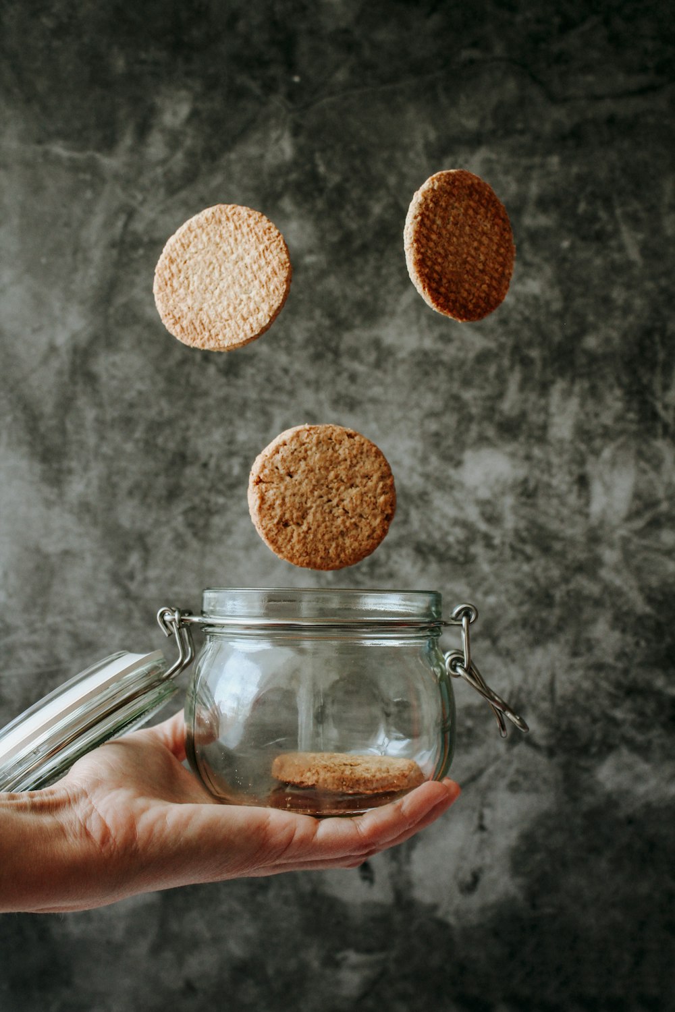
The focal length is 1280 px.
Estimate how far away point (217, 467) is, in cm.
82.1
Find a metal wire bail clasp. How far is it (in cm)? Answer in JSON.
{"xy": [472, 672], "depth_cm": 59.0}
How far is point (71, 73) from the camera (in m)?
0.818
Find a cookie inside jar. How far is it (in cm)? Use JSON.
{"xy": [340, 780], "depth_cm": 54.9}
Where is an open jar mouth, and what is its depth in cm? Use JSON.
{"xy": [320, 607], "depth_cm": 56.0}
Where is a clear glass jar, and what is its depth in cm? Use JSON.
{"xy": [319, 697], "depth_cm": 55.7}
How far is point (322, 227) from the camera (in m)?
0.820
